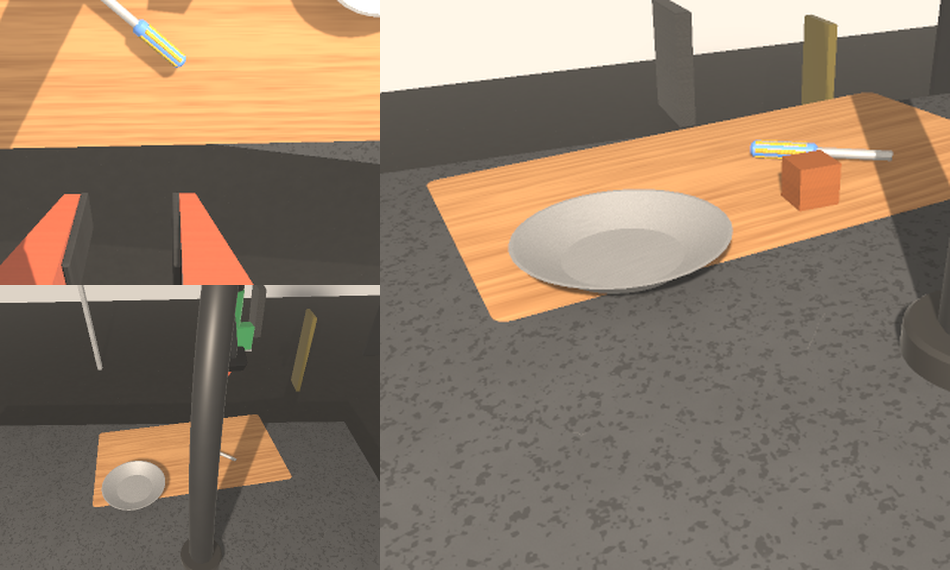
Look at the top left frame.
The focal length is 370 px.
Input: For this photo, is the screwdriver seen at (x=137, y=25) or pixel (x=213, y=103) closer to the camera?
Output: The screwdriver seen at (x=137, y=25)
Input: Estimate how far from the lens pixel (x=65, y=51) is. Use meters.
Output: Around 0.381 m
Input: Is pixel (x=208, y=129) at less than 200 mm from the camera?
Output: No
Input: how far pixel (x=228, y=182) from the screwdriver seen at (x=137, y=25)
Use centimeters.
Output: Around 152.3 cm
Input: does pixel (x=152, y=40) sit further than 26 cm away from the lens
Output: Yes
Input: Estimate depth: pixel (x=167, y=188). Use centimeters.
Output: Around 181.5 cm
